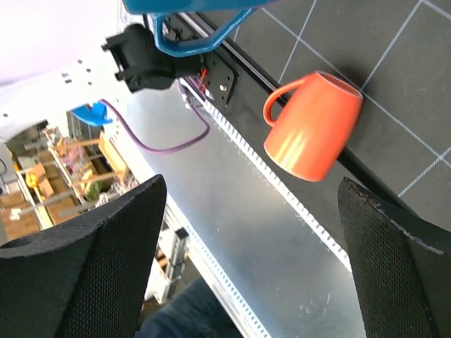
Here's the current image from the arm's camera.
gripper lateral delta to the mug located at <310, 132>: 0.056 metres to the right
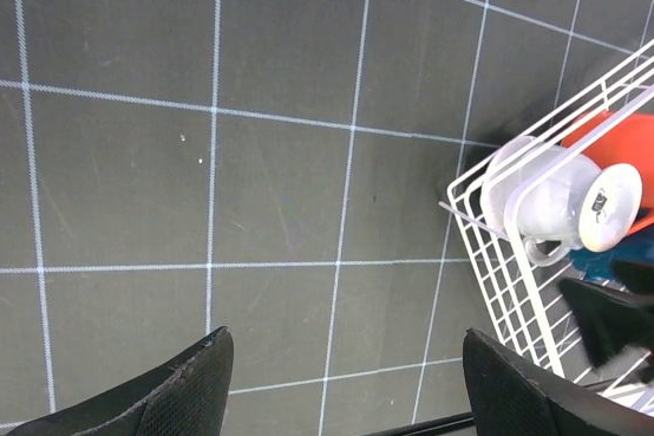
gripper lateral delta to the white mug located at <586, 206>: 0.166 metres to the right
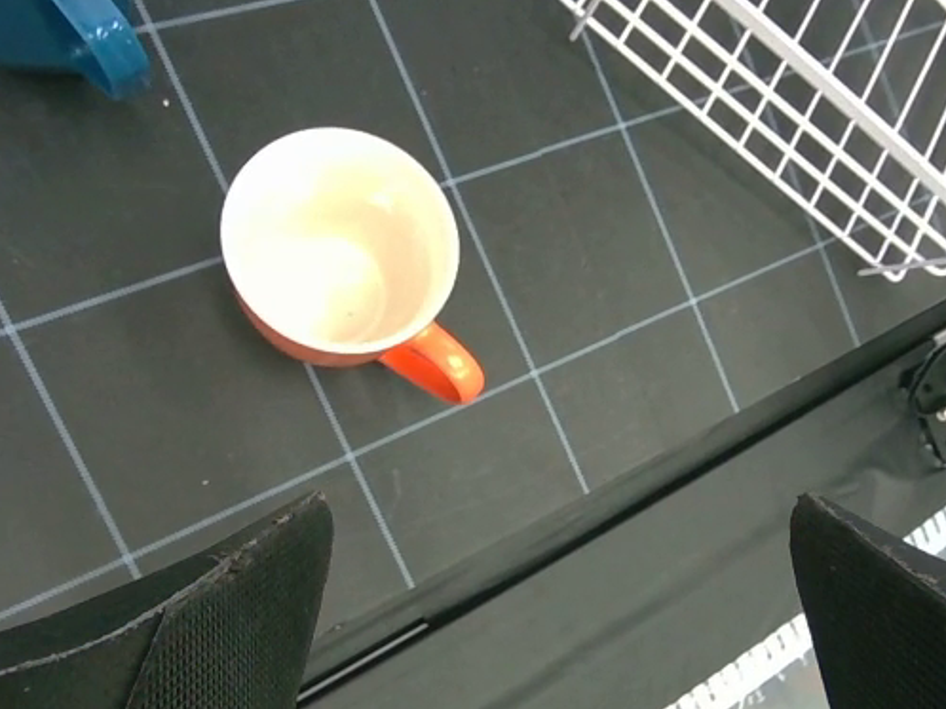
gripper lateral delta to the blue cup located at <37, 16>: 0.186 metres to the left
